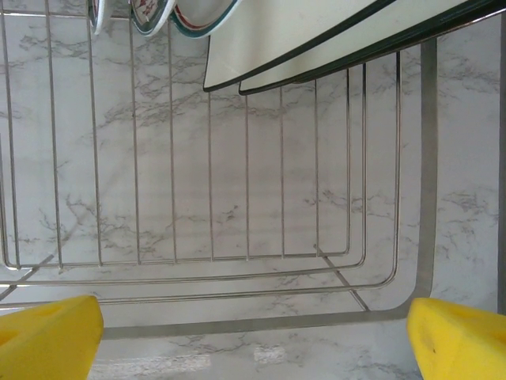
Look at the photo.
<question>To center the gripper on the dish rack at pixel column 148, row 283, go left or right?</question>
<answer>left</answer>
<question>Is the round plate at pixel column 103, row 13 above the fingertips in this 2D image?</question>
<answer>yes</answer>
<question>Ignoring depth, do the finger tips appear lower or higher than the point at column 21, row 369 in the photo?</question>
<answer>higher</answer>
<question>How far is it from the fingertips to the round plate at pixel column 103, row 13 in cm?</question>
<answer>17.8 centimeters</answer>
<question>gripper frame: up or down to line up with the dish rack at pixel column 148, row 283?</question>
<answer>down</answer>
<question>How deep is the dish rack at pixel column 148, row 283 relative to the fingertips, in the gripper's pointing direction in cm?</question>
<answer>14.7 centimeters</answer>
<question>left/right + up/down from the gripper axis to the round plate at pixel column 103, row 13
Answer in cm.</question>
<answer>left 8.5 centimeters, up 9.1 centimeters</answer>
